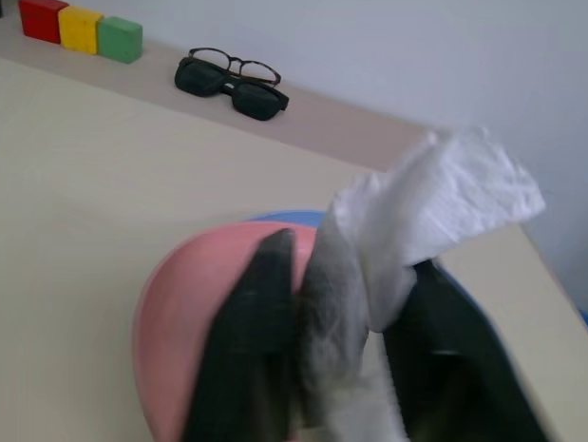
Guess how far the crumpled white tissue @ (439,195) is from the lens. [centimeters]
6.9 centimeters
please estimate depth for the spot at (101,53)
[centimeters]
48.2 centimeters
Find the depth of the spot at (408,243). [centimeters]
6.6 centimeters
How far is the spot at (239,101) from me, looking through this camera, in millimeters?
467 millimeters
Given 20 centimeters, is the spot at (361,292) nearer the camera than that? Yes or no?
yes
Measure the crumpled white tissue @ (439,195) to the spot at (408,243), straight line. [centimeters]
1.1 centimeters
